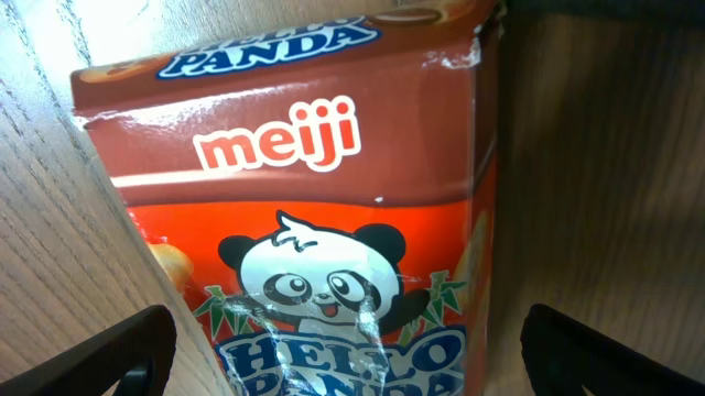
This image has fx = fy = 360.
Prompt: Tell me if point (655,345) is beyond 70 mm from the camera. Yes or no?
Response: yes

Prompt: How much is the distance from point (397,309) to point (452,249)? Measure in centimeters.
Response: Close to 1.6 cm.

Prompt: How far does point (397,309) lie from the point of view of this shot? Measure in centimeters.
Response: Roughly 6.7 cm from the viewpoint.

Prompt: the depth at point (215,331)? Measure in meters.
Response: Estimated at 0.076 m.

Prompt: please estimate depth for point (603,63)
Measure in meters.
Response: Somewhere near 0.083 m.

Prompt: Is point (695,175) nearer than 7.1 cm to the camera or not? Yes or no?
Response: no

